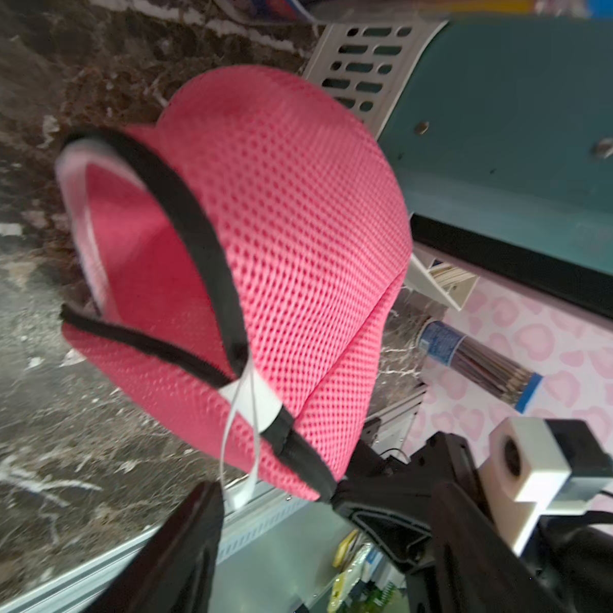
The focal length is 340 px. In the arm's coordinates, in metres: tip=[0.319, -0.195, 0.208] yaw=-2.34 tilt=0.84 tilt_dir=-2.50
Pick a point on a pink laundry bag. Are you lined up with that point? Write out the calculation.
Pink laundry bag: at (237, 209)
Going straight down, the gripper lands at: (237, 415)
Error right in the picture ≈ 0.018 m
Error up in the picture ≈ 0.061 m
Picture right, in the arm's axes = (cos(yaw), sin(yaw)) = (cos(-2.34), sin(-2.34)) = (-0.696, -0.718)
Picture up, in the arm's axes = (-sin(yaw), cos(yaw)) = (0.718, -0.696)
Move = error right × picture right + error up × picture up = 0.018 × (-0.696, -0.718) + 0.061 × (0.718, -0.696) = (0.031, -0.055) m
Target = tip + move = (0.319, -0.195) + (0.031, -0.055) = (0.350, -0.250) m
Distance to move = √(0.031² + (-0.055)²) = 0.063 m
Lined up (within 0.02 m)? 0.063 ≥ 0.02, so no
